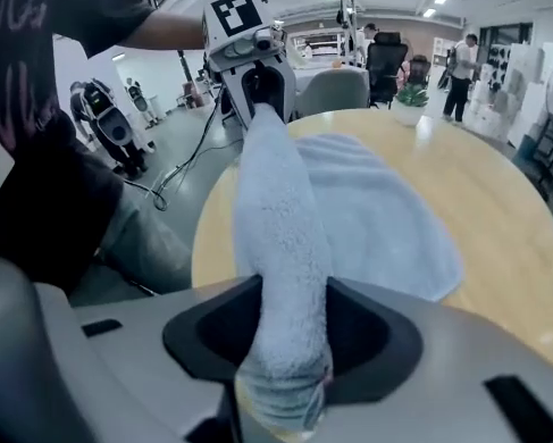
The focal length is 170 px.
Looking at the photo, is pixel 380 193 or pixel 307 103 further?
pixel 307 103

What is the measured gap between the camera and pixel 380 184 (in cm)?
18.5

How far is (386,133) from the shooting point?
271 millimetres

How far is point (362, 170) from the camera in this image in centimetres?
20.1

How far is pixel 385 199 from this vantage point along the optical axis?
176 millimetres

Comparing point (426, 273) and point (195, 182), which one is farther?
point (195, 182)

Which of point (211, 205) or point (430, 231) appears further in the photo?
point (211, 205)

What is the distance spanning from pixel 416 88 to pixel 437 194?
0.260 m

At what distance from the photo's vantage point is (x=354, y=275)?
0.148 m

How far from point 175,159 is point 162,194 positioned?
0.754 metres

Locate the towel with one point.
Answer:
[283, 239]

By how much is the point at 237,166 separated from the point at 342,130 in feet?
0.730

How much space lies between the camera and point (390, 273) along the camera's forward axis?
0.137 metres

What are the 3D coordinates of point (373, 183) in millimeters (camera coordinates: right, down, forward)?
(120, -45, 189)

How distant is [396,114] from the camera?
0.285 m

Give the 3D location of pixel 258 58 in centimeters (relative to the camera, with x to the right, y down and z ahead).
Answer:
(-3.2, -22.5, 17.7)

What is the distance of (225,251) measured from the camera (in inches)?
7.38

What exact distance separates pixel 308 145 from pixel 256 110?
0.323 feet
